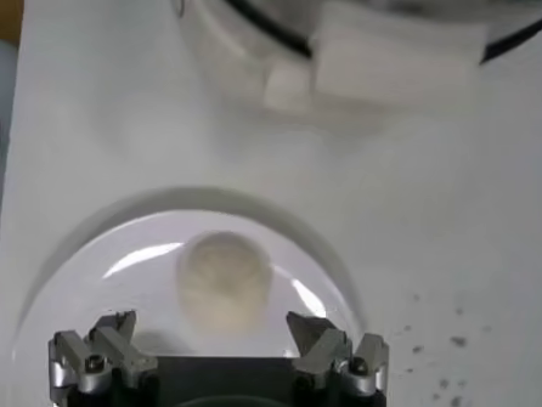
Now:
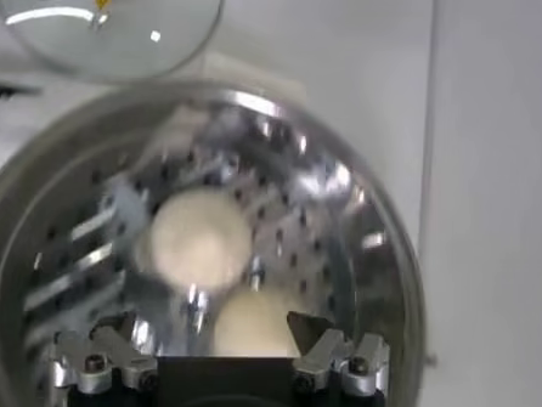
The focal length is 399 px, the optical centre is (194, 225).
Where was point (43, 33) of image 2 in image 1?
out of view
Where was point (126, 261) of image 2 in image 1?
out of view
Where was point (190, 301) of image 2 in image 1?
out of view
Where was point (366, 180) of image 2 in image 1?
out of view
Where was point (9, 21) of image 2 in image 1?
out of view
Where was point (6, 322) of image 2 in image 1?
out of view
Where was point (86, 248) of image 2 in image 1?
out of view
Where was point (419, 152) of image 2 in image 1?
out of view
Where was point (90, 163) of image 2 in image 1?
out of view
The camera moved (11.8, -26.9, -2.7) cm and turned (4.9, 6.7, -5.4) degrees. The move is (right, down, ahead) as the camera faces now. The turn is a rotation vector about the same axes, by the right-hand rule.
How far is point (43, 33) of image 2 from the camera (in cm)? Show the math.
In image 1: out of view, so can't triangulate
Depth by eye ≈ 47.8 cm
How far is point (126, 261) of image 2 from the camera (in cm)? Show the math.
In image 1: out of view, so can't triangulate
Depth by eye ≈ 30.5 cm
